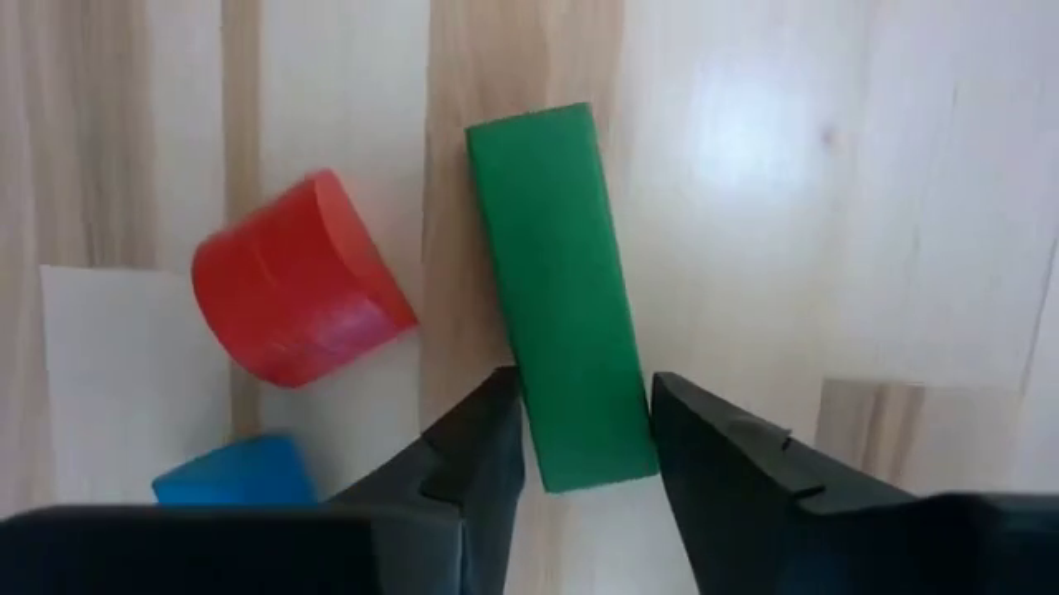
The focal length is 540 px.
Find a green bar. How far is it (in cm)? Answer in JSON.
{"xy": [555, 290], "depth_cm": 10.2}
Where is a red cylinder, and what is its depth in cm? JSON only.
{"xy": [298, 276], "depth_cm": 10.0}
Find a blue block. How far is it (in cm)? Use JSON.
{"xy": [232, 471], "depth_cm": 10.9}
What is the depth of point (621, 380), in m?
0.104
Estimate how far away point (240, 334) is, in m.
0.102
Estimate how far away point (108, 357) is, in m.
0.124
